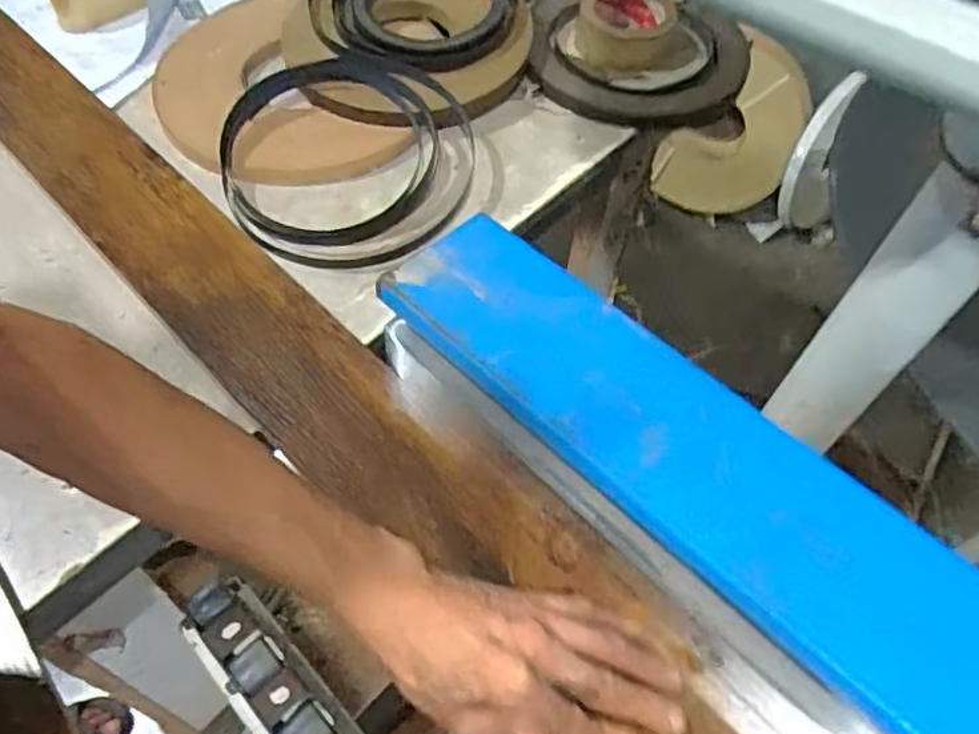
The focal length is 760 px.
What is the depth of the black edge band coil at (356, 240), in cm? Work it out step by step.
Edge pixels: (217, 161), (475, 161)
Real span: about 23.8 cm
Span in pixels = 475 - 217 = 258 px
Depth = focal length * real span / span in pixels = 760 * 23.8 / 258 = 70.1 cm
